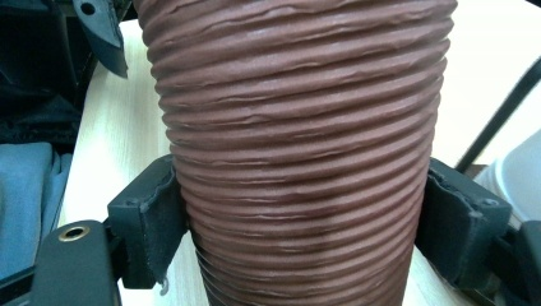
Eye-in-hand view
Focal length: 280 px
Looking at point [78, 77] and point [486, 198], the camera sits closer to point [486, 198].
Between point [13, 114] and point [363, 153], the one lying at greater depth is point [13, 114].
In camera coordinates, the ribbed wall seen at [294, 158] has a depth of 5 centimeters.
